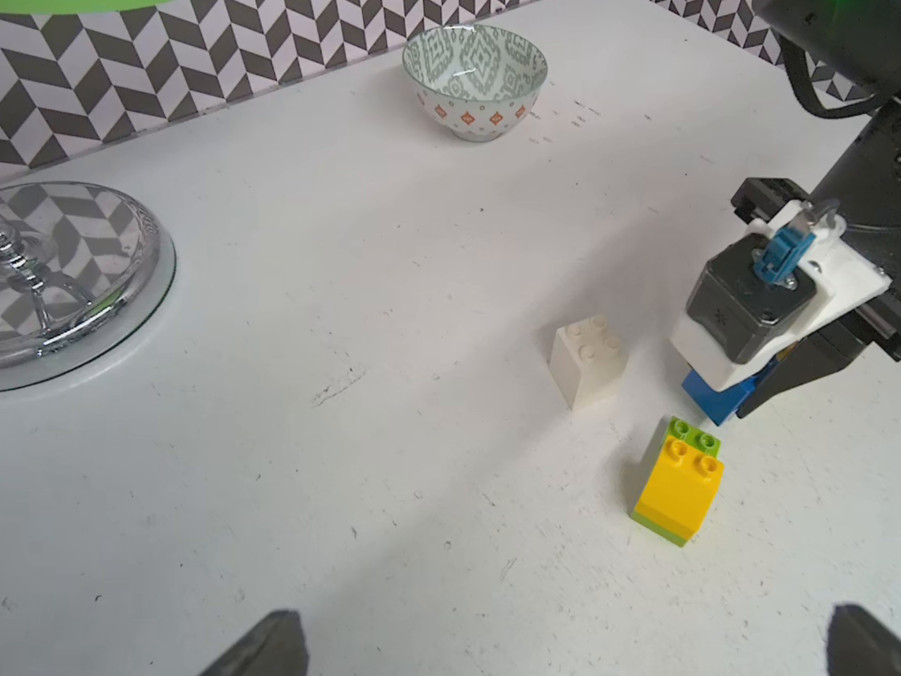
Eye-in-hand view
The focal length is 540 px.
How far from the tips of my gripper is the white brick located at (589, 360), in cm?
20.6 cm

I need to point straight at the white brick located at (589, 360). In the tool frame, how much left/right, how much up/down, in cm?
3.2 cm to the right, 7.0 cm down

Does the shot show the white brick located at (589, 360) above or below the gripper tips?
above

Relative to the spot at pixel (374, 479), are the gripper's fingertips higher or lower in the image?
lower

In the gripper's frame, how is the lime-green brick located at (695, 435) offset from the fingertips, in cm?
8.4 cm to the right, 9.3 cm down, 15.9 cm forward

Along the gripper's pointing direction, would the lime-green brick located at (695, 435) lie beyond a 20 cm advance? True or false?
false

